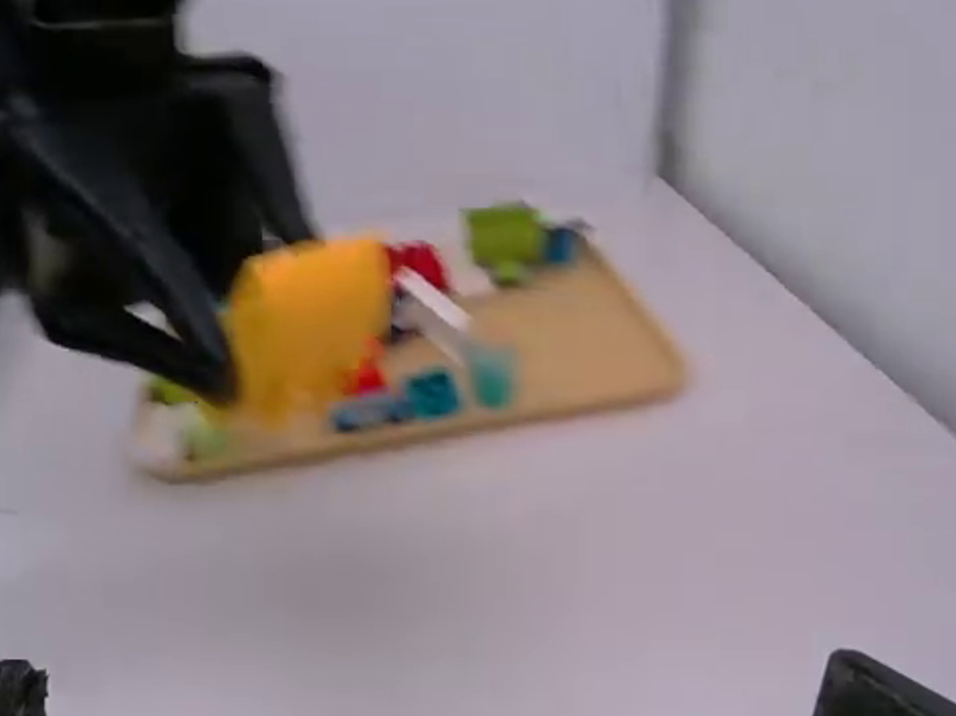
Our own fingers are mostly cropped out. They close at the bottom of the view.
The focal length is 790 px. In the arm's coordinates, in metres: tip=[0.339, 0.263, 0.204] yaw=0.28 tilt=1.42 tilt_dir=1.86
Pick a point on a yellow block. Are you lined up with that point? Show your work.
Yellow block: at (309, 301)
Where the gripper would land if it went straight down: below the image
Offset right in the image ≈ -0.024 m
Offset up in the image ≈ 0.089 m
Image right, in the arm's axes = (cos(yaw), sin(yaw)) = (cos(0.28), sin(0.28)) = (0.961, 0.276)
Image up, in the arm's axes = (-sin(yaw), cos(yaw)) = (-0.276, 0.961)
Move = offset right × image right + offset up × image up = -0.024 × (0.961, 0.276) + 0.089 × (-0.276, 0.961) = (-0.048, 0.079) m
Target = tip + move = (0.339, 0.263) + (-0.048, 0.079) = (0.291, 0.342) m
Distance to move = √((-0.048)² + 0.079²) = 0.092 m
Lined up (within 0.02 m)? 0.092 ≥ 0.02, so no
